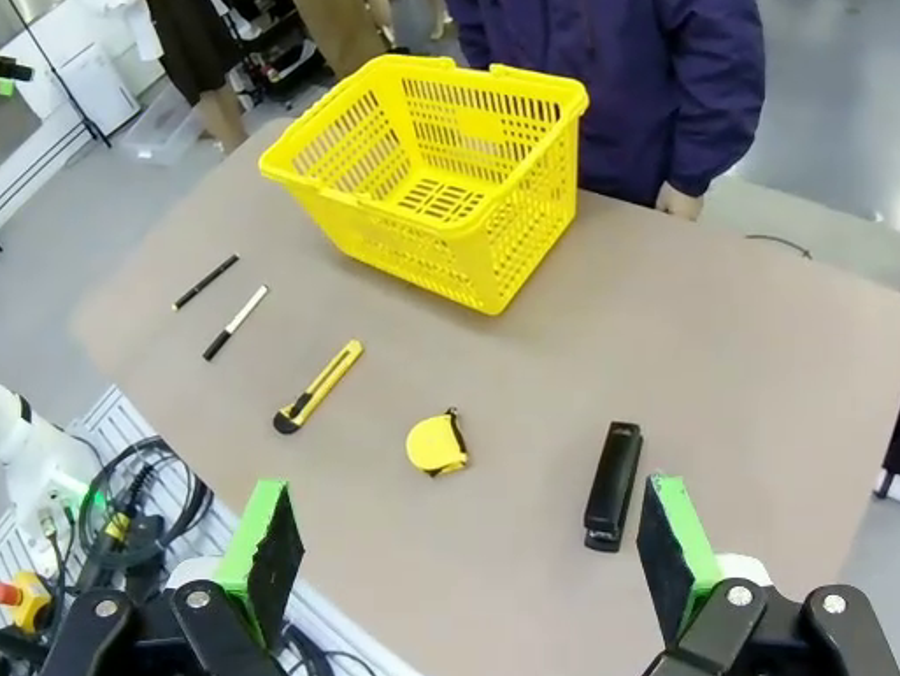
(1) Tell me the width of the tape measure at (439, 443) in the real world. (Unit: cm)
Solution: That'd be about 5.8 centimetres.
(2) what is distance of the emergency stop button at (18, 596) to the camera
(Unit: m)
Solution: The emergency stop button at (18, 596) sits about 0.735 metres away.
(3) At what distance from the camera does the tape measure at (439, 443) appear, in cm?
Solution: Roughly 63.6 centimetres.
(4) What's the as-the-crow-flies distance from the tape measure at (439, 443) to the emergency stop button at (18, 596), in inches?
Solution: ~29.0 inches
